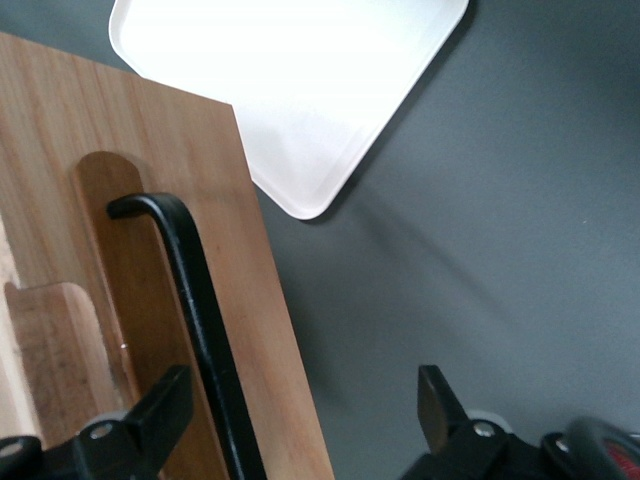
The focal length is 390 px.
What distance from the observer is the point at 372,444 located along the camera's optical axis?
42.2 centimetres

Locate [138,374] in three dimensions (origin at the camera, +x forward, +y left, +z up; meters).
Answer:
(0.143, 0.070, -0.050)

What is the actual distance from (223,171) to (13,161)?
0.350ft

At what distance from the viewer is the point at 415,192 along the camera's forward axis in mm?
360

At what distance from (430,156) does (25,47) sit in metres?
0.29

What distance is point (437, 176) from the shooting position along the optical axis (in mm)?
350

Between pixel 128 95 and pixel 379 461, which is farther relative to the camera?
pixel 379 461

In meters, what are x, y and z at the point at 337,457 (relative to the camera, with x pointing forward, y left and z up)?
(0.445, -0.015, -0.253)

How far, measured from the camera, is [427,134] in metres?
0.35

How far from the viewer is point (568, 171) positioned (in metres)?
0.30

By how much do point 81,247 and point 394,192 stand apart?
28.2cm

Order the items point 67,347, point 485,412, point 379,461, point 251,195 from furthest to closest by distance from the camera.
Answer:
point 379,461 → point 485,412 → point 251,195 → point 67,347

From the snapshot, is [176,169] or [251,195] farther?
[251,195]

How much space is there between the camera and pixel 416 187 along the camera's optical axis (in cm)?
35.9

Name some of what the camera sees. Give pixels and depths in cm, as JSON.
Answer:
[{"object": "handle bar", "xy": [195, 300], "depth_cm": 13.5}, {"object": "tray", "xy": [300, 80], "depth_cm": 39.0}]

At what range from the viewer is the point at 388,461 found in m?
0.42

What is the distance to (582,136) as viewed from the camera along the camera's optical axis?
298mm

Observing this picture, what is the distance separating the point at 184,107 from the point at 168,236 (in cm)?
10.1
